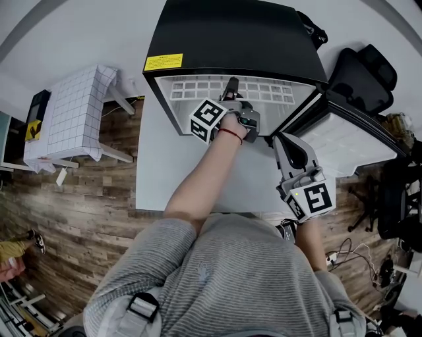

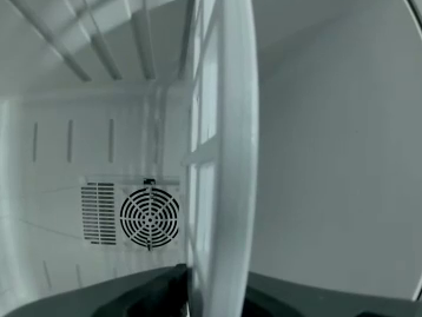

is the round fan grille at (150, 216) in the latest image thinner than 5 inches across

Yes.

